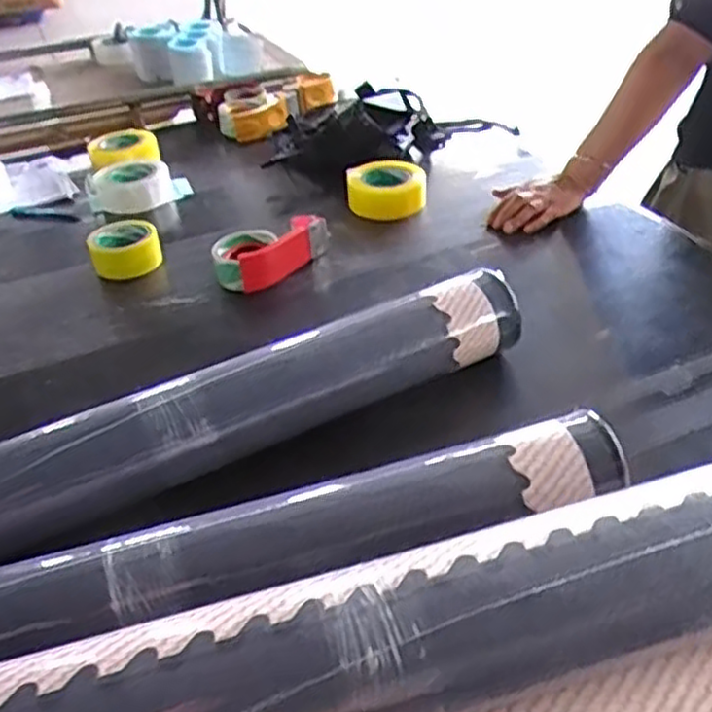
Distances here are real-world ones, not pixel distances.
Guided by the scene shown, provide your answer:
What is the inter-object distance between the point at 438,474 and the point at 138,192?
83.2 centimetres

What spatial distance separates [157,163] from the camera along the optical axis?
1.226 metres

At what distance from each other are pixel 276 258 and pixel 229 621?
68.0 cm

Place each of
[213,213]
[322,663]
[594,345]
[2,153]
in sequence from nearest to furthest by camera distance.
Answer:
1. [322,663]
2. [594,345]
3. [213,213]
4. [2,153]

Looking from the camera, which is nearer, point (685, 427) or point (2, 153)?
point (685, 427)

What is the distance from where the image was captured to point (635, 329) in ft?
3.026

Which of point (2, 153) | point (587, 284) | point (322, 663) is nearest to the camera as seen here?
point (322, 663)

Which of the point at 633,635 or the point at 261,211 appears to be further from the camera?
the point at 261,211

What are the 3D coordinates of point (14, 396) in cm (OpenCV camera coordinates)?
(-40.2, 4.8, 87.6)

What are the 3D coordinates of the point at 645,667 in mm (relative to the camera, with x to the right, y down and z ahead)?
(179, 193, 461)

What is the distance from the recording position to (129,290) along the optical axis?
102.6cm

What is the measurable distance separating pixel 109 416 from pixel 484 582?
40.4 centimetres

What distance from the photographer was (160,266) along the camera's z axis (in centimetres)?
106.9

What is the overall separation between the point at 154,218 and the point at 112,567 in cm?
78.2

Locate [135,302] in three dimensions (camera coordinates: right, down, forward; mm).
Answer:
(-300, -73, 1012)

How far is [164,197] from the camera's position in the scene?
124.3cm

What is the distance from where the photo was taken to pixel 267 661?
0.393 metres

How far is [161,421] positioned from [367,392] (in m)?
0.215

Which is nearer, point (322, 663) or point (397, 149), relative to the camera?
point (322, 663)

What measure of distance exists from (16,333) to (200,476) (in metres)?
0.407

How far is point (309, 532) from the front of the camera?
57.9 cm

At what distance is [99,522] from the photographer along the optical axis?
0.682 meters

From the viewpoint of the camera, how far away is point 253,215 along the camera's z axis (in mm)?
1291
